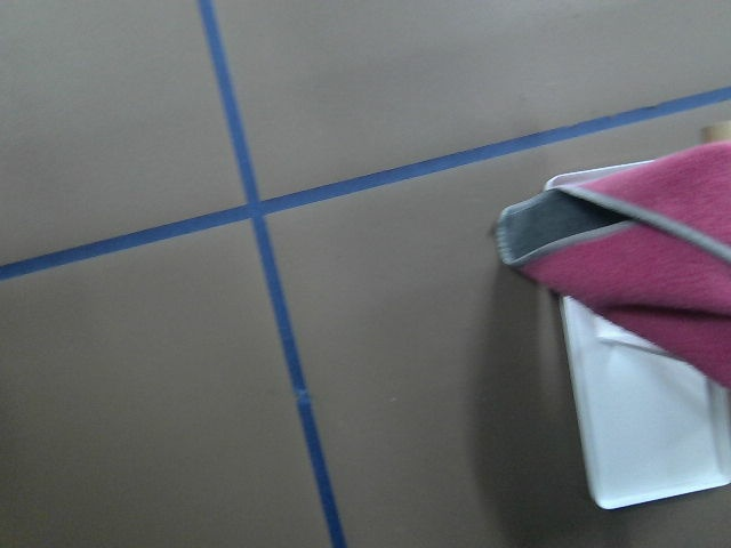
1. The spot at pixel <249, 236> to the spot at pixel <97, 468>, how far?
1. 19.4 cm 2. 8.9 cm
1. 19.4 cm
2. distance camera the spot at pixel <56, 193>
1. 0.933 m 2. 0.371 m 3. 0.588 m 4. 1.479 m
2. 0.371 m
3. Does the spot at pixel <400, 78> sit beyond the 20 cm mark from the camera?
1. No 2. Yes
2. Yes
